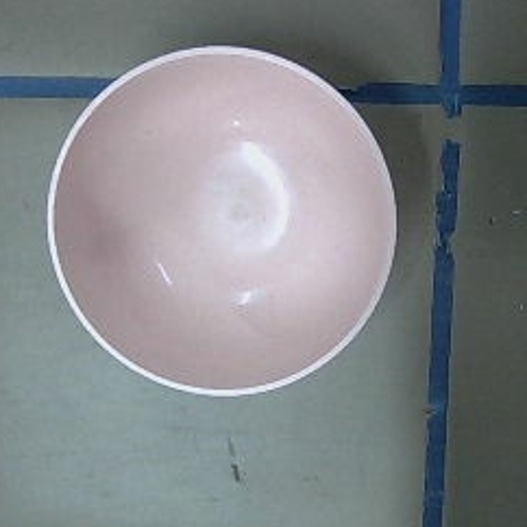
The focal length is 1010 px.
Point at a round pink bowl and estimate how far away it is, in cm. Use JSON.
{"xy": [225, 210], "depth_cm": 49.1}
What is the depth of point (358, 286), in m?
0.451
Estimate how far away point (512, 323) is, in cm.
50.0
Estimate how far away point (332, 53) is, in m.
0.481
